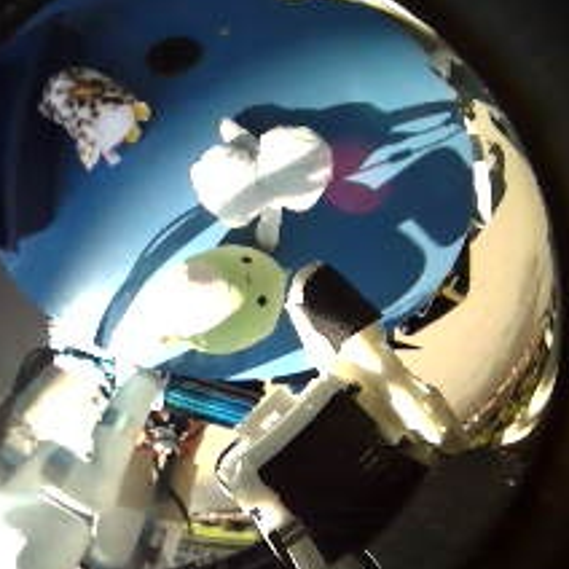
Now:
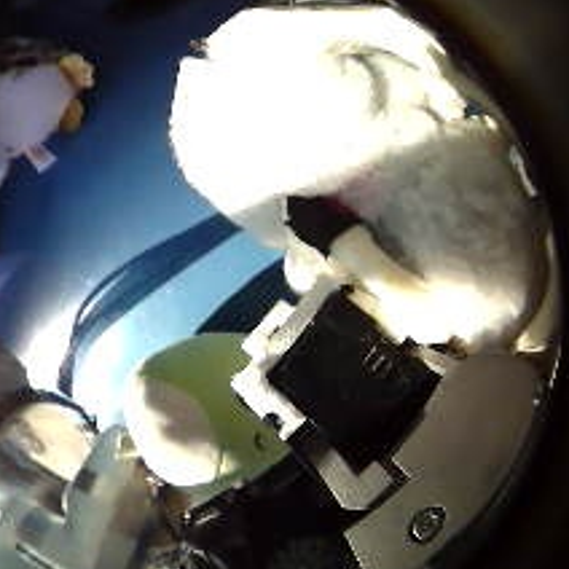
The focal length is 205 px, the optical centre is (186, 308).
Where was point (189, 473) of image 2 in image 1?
[208, 308]
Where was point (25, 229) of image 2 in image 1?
[87, 204]
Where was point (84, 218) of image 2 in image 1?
[136, 196]
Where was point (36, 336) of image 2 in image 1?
[78, 295]
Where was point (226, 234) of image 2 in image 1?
hidden
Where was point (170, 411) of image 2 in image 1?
[197, 275]
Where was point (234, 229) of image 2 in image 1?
hidden
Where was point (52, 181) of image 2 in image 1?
[113, 173]
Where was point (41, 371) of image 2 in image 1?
[75, 325]
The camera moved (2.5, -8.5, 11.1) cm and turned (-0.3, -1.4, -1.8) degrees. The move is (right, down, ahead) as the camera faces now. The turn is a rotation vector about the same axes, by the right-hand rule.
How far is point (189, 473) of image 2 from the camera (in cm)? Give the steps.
Match in image 1: (208, 308)
Lens distortion: too large to triangulate
Depth by eye ≈ 8.8 cm
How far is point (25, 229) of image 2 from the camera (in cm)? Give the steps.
Match in image 1: (87, 204)
Lens distortion: too large to triangulate
Depth by eye ≈ 16.9 cm
